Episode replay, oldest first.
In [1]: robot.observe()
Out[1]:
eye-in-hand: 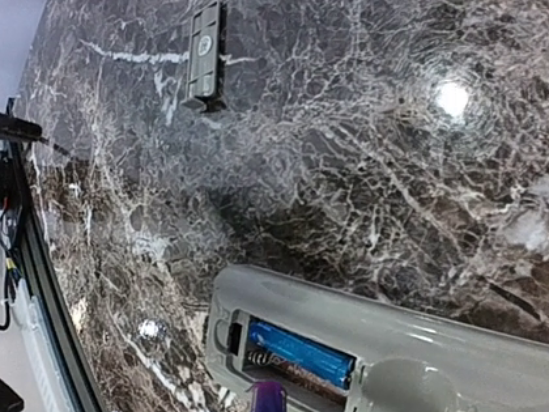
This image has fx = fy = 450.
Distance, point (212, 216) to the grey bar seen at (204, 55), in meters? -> 0.084 m
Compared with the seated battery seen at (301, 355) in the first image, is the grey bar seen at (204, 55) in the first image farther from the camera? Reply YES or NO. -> YES
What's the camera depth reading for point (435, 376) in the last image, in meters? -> 0.102 m
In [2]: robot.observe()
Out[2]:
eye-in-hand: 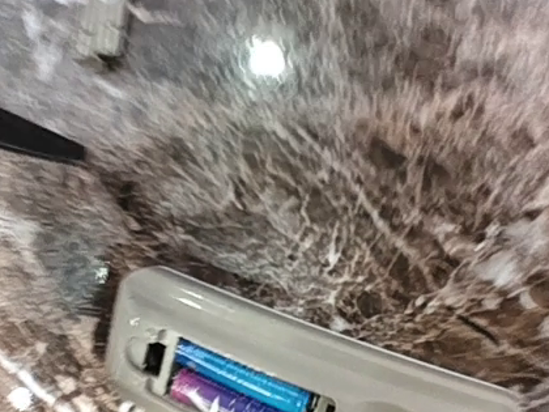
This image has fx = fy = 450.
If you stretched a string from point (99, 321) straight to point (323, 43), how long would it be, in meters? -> 0.130 m
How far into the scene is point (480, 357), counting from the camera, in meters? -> 0.120 m
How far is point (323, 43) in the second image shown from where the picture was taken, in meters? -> 0.138 m
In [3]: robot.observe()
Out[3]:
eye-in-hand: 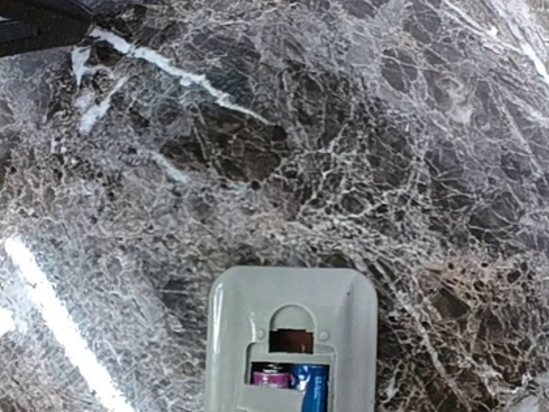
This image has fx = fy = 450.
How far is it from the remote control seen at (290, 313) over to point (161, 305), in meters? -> 0.048 m
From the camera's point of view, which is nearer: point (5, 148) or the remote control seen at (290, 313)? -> the remote control seen at (290, 313)
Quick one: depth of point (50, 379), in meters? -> 0.137 m
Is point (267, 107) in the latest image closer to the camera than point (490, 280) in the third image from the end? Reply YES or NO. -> NO
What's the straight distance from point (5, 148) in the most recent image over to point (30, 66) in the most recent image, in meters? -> 0.040 m
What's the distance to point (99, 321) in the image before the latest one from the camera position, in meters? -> 0.161 m
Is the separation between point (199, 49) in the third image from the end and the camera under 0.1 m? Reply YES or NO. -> NO
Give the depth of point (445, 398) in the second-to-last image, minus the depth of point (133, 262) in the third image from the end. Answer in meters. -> -0.151 m
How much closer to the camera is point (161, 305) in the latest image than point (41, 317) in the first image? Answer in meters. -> 0.242 m
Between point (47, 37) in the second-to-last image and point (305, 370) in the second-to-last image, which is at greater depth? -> point (47, 37) in the second-to-last image
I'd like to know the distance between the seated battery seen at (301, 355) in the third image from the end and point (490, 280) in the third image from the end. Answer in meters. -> 0.061 m
